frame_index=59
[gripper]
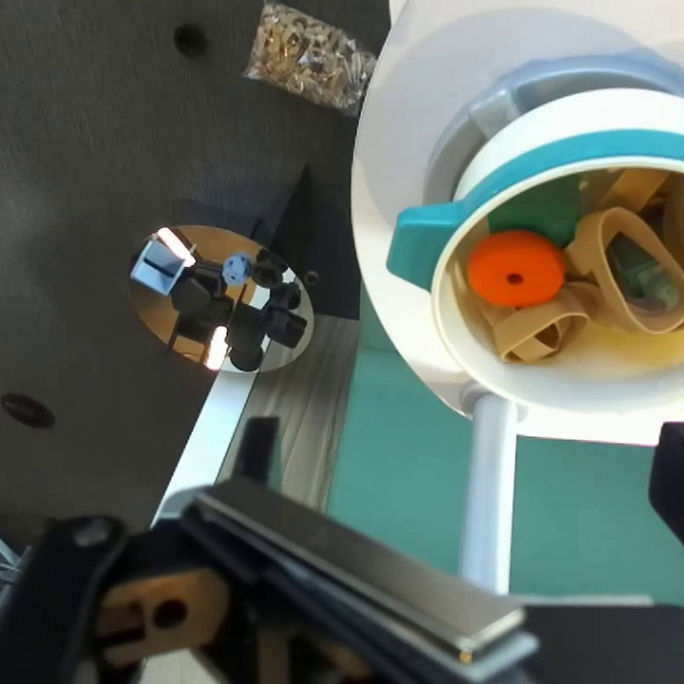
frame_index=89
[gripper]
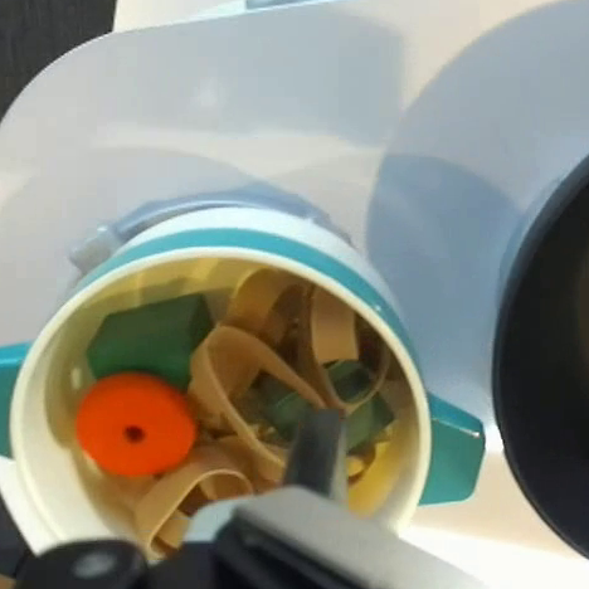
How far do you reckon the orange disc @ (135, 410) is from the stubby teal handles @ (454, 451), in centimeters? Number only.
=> 10.0
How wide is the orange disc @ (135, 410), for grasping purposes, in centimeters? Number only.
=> 3.8
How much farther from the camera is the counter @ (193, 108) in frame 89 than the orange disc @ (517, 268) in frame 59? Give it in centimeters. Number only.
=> 5.4
